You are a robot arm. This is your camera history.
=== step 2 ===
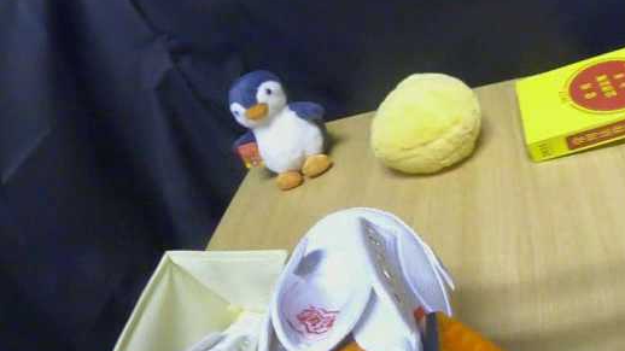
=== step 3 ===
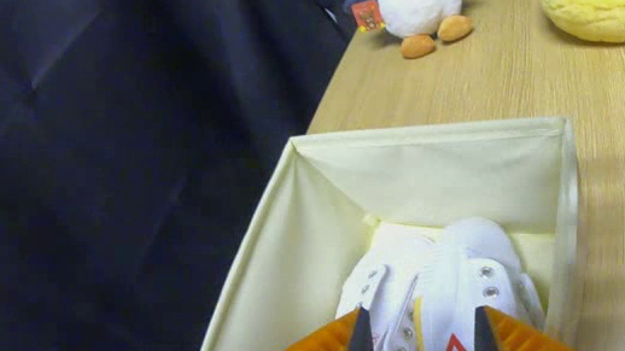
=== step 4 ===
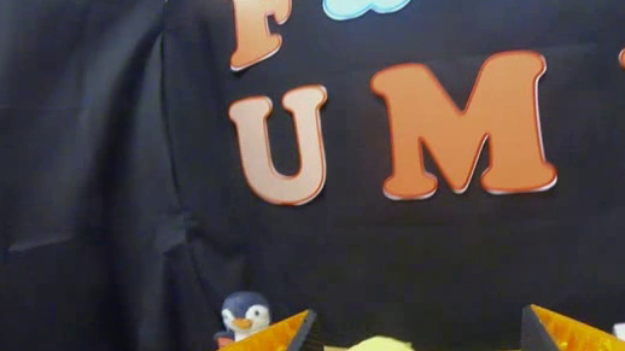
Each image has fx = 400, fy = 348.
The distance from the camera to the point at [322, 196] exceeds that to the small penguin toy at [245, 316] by 20.4 centimetres.
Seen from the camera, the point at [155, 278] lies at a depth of 112.8 centimetres.
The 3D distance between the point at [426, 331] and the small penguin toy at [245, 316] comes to 40.3 centimetres.
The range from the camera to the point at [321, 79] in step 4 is 91.5 centimetres.
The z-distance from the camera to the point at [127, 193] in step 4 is 116.3 centimetres.
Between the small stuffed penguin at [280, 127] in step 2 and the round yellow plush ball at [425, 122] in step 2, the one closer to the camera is the round yellow plush ball.
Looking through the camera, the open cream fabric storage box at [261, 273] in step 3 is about 26.3 centimetres away.
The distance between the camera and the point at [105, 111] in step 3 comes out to 73.5 centimetres.
